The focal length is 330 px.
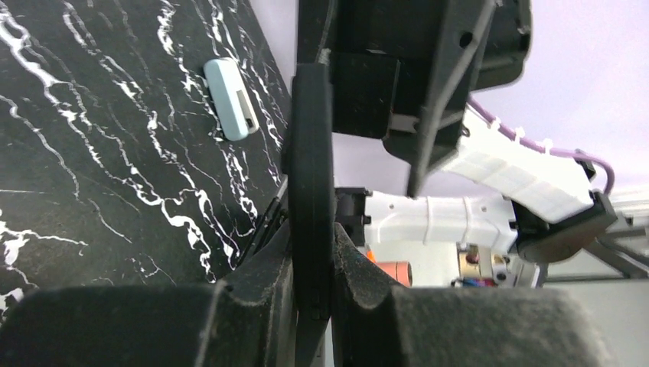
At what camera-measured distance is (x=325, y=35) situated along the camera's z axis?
0.168 metres

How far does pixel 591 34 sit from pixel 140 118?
0.657 m

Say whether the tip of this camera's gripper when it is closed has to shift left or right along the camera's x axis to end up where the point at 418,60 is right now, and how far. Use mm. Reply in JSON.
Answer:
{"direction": "right", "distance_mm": 58}

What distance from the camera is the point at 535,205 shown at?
1.209 feet

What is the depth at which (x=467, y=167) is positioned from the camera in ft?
1.120

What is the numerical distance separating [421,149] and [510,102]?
0.578m

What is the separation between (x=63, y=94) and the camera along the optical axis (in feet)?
0.864

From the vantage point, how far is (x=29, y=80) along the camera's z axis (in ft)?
0.797

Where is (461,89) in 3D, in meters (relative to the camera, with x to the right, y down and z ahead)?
(0.078, -0.053, 0.180)

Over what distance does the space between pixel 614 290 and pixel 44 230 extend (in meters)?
3.444

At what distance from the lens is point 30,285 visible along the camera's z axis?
0.225 metres

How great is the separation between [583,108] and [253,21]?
60.4 centimetres

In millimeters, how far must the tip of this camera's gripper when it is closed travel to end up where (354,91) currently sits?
94

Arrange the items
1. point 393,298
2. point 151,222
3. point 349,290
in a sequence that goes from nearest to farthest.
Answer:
point 393,298
point 349,290
point 151,222

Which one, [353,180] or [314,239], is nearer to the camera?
[314,239]

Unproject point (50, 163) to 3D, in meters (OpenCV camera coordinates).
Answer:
(-0.203, -0.018, 0.247)

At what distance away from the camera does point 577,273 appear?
2603 millimetres

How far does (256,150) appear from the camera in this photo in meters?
0.514

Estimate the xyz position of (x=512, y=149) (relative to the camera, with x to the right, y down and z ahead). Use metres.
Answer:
(0.197, -0.038, 0.334)

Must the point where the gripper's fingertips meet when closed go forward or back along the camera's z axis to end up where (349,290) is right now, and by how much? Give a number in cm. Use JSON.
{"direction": "back", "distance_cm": 7.8}

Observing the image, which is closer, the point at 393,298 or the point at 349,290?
the point at 393,298

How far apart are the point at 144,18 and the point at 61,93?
0.451ft

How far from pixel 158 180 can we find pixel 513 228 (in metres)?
0.424

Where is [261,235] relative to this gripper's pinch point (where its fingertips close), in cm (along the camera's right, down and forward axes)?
(-8.3, 5.4, 34.3)

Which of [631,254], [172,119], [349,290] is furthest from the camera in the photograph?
[631,254]

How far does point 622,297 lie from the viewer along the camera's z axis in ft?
8.119

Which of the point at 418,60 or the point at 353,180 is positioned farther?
the point at 353,180
